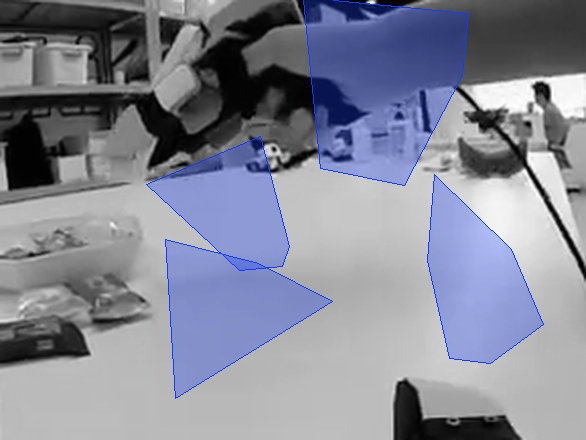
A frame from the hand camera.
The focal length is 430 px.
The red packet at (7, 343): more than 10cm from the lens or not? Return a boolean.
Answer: true
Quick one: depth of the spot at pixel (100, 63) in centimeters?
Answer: around 264.8cm
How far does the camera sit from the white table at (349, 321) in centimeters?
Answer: around 25.9cm
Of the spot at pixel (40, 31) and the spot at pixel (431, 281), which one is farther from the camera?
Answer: the spot at pixel (40, 31)
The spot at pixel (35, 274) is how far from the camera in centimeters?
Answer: around 28.0cm
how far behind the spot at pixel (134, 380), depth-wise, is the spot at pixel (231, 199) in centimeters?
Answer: around 61.2cm
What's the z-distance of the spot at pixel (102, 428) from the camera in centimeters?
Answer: around 15.0cm
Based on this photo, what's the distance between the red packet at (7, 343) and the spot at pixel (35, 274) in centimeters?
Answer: around 10.2cm
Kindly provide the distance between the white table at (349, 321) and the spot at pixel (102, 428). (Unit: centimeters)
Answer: around 15.7cm
